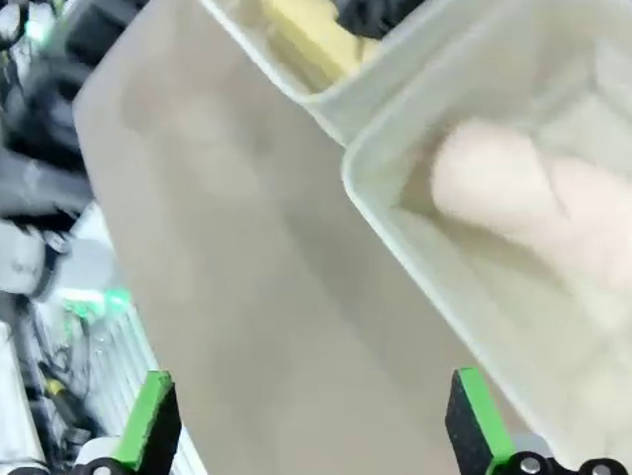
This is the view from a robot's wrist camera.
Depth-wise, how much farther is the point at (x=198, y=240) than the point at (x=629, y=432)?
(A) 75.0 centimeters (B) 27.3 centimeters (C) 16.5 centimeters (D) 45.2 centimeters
(B)
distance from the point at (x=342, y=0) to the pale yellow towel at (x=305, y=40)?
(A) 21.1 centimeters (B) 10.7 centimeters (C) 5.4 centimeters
(B)
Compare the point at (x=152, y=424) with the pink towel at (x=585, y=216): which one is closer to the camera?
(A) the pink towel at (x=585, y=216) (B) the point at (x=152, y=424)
(B)
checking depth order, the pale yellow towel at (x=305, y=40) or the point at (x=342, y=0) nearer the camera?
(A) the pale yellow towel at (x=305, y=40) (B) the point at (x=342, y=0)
(B)
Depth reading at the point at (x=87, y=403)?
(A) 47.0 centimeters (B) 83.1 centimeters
(B)
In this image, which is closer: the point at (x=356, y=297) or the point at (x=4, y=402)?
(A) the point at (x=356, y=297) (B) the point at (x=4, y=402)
(A)
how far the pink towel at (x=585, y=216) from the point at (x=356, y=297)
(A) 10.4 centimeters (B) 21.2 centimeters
(B)
